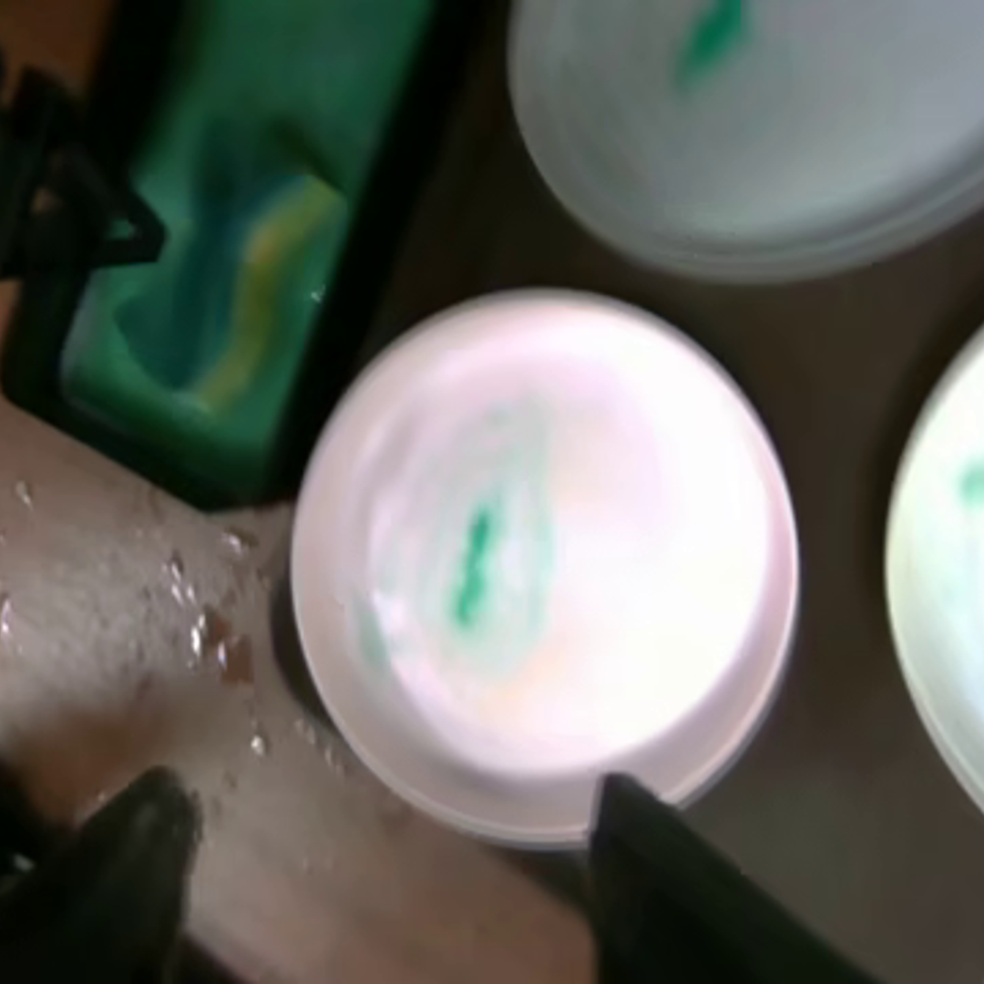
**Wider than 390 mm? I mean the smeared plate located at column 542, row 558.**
No

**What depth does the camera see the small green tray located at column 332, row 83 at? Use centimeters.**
39.6

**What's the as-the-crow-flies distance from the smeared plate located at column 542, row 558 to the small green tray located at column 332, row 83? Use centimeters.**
23.4

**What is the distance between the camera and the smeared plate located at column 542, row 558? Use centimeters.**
32.3

